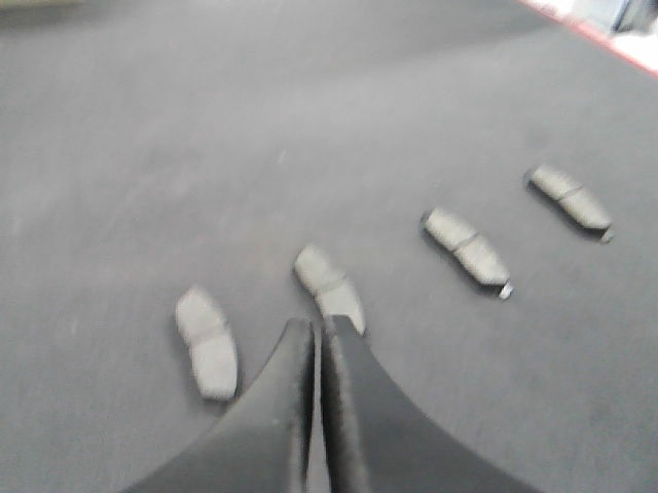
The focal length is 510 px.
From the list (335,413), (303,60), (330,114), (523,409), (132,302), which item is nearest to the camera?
(335,413)

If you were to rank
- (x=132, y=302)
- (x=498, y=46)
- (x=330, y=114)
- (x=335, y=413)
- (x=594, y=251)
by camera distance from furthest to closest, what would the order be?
(x=498, y=46) → (x=330, y=114) → (x=594, y=251) → (x=132, y=302) → (x=335, y=413)

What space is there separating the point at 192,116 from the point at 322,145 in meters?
0.172

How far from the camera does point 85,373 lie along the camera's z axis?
38.9 centimetres

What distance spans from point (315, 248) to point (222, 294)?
0.328ft

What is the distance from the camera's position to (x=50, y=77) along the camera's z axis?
696 mm

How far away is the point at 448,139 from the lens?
0.633 m

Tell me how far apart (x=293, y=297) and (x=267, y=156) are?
0.206 meters

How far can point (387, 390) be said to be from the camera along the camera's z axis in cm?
9.0

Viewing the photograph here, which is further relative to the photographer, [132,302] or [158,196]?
[158,196]

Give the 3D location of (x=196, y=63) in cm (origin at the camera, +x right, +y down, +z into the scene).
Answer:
(-17.6, -23.7, 74.5)

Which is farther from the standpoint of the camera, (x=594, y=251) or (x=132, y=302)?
(x=594, y=251)

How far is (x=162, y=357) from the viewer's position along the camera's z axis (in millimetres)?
401

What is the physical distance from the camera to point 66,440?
1.162 feet

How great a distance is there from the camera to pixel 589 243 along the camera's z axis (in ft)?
1.680

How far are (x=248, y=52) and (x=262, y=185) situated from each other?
1.031 feet

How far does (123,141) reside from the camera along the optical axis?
0.600 metres

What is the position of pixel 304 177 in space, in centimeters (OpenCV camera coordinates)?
(-1.4, -5.4, 56.6)

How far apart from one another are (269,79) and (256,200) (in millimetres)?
257

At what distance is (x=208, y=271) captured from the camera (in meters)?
0.465

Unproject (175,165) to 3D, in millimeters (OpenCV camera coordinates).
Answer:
(-160, -67, 572)

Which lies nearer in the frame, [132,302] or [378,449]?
[378,449]

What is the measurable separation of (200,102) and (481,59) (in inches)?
17.33
